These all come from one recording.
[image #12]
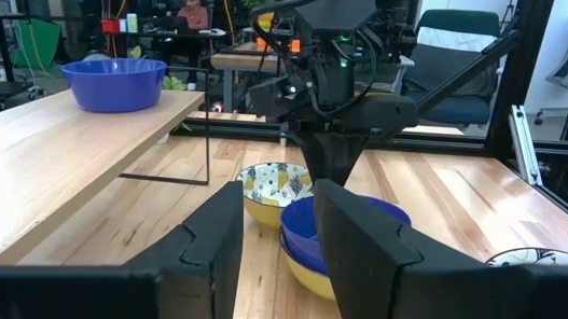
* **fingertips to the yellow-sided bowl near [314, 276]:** Right: 4.3 centimetres, down: 15.5 centimetres and forward: 13.9 centimetres.
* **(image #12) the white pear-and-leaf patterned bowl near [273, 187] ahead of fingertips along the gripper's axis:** 34.4 centimetres.
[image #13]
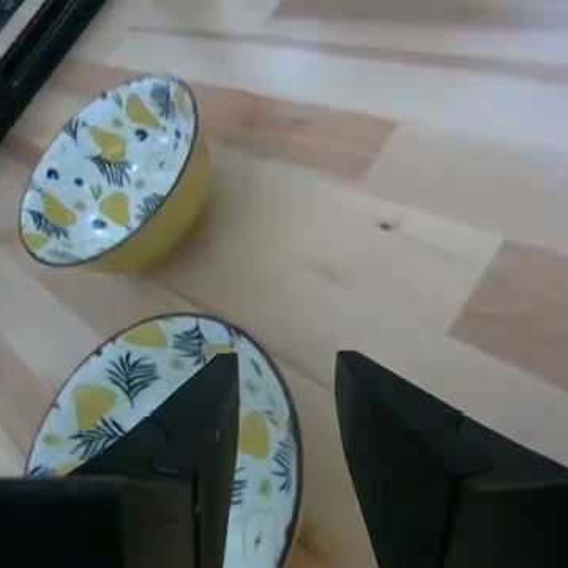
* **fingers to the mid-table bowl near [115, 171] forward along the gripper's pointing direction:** 23.3 centimetres.
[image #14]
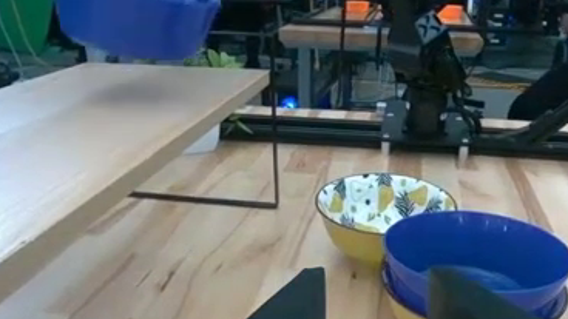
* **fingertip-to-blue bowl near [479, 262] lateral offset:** Right: 9.7 centimetres.
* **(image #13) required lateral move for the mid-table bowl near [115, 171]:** Left.
